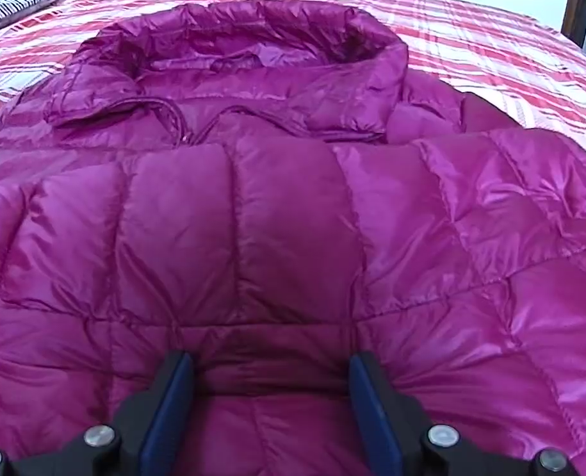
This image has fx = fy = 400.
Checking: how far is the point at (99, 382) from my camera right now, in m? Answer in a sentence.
The camera is 0.100 m from the point at (99, 382).

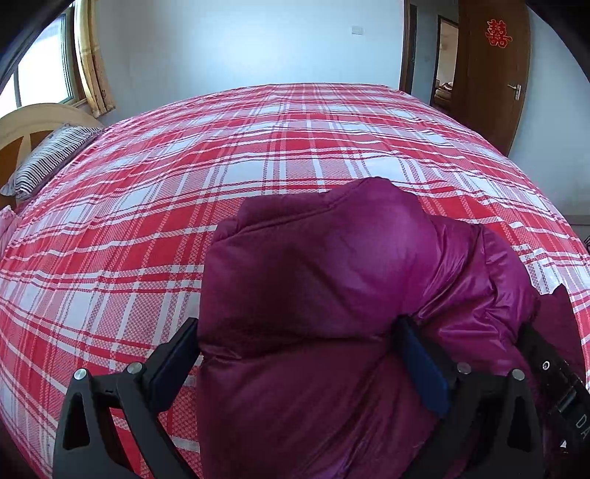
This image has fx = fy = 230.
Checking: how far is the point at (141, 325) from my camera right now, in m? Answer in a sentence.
The camera is 0.126 m from the point at (141, 325).

